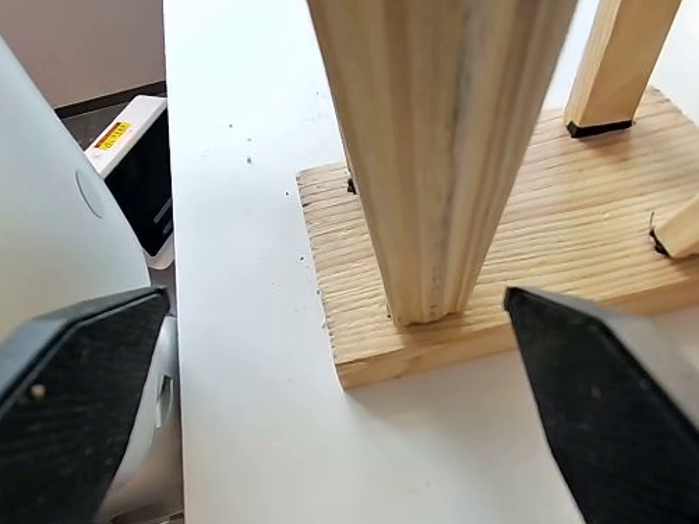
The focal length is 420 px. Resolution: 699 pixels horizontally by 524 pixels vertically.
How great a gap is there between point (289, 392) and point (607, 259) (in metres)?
0.163

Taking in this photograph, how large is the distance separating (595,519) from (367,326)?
0.131m

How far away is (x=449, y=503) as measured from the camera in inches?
6.91

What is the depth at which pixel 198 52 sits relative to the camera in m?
0.399

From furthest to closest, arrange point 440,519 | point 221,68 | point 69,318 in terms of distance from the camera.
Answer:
point 221,68
point 440,519
point 69,318

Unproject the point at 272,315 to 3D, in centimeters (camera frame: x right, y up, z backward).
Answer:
(-4.3, -3.0, -23.8)

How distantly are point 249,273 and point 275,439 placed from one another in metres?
0.099

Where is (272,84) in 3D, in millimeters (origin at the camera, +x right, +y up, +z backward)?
(-64, 148, -357)

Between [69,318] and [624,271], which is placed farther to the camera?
[624,271]

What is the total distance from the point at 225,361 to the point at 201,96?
0.793 feet

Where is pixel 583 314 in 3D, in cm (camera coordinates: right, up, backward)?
(4.0, -0.9, -7.2)

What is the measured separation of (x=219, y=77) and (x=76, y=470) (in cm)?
36.9

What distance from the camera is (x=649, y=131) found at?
0.757 feet

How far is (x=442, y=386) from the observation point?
20.2 centimetres

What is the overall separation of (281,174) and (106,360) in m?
0.236

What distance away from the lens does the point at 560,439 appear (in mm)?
79

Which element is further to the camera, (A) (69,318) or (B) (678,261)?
(B) (678,261)

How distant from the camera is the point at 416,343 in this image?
18.6cm

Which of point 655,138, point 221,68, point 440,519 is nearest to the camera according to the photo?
point 440,519

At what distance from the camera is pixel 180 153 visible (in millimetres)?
326

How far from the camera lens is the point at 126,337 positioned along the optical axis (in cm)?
8.2

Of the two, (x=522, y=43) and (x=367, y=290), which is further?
(x=367, y=290)

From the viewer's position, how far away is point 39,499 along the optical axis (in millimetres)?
58
